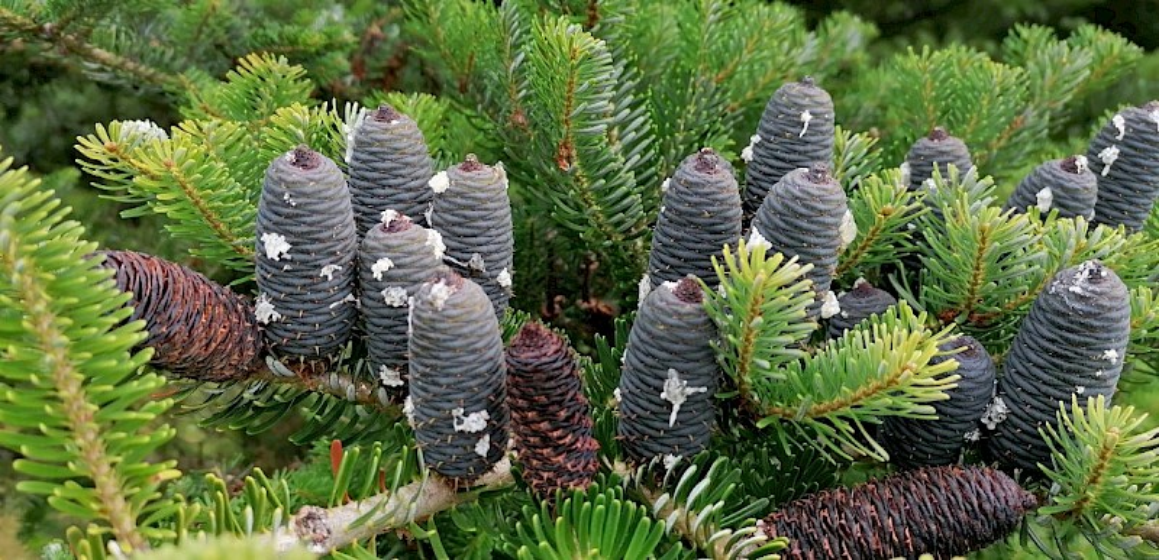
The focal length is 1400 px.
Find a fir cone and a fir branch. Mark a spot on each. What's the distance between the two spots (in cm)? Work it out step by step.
Fir cone: at (306, 256), depth ≈ 42.9 cm
Fir branch: at (859, 384), depth ≈ 40.3 cm
Difference in the image plane ≈ 16.8 cm
Depth difference = 42.9 − 40.3 = 2.6 cm
Straight-line distance = √(difference in the image plane² + depth difference²) = √(16.8² + 2.6²) = 17.0 cm
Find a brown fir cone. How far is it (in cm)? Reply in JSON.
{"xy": [549, 413], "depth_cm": 41.6}
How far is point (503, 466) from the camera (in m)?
0.449
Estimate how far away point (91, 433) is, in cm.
35.7
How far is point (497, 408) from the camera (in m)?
0.423
